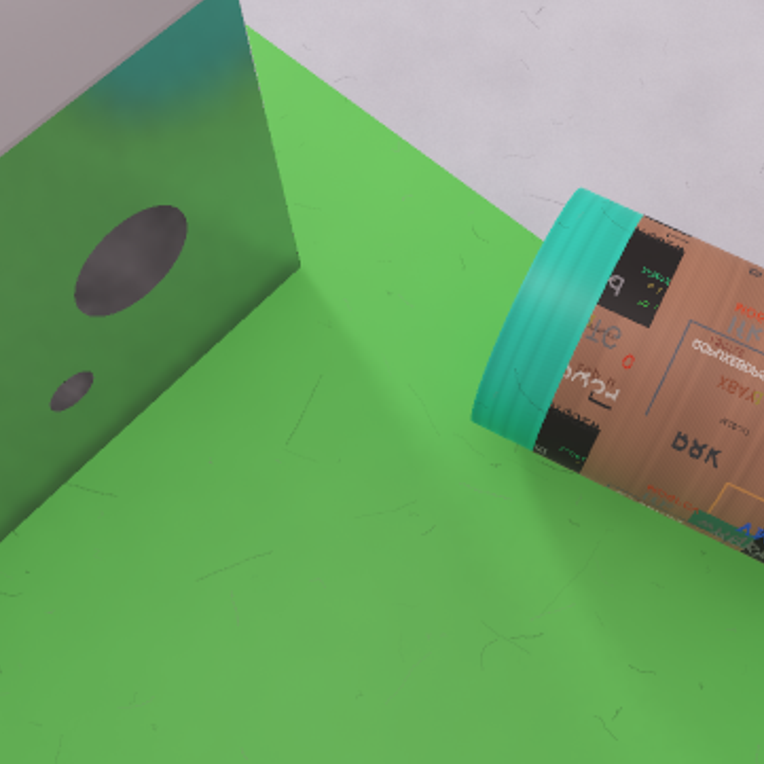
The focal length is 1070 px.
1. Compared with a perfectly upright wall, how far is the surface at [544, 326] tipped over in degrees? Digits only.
61
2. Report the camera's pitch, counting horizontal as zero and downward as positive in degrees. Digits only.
69
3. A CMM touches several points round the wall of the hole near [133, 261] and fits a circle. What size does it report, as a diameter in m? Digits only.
0.03
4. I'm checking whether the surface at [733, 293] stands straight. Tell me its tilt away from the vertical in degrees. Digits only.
71
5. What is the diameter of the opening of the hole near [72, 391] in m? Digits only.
0.01
